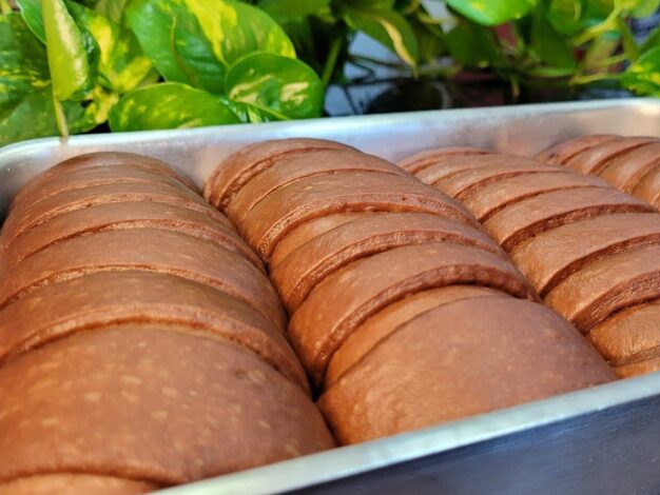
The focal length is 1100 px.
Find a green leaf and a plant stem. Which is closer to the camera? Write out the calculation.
Green leaf: pixel (169, 109), depth ≈ 65.4 cm
Plant stem: pixel (331, 60), depth ≈ 83.2 cm
Comparison: 65.4 < 83.2
Closer to the camera: green leaf
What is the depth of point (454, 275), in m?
0.46
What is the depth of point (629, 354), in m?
0.48
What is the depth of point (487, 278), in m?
0.47
